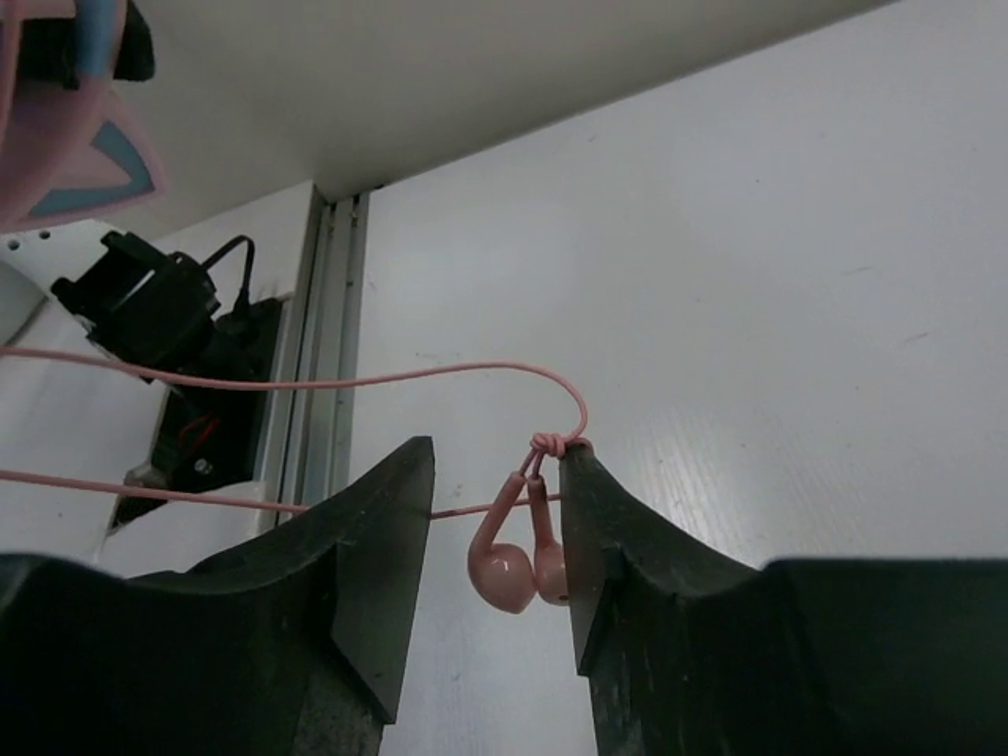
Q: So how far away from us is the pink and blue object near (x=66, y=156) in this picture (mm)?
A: 158 mm, roughly.
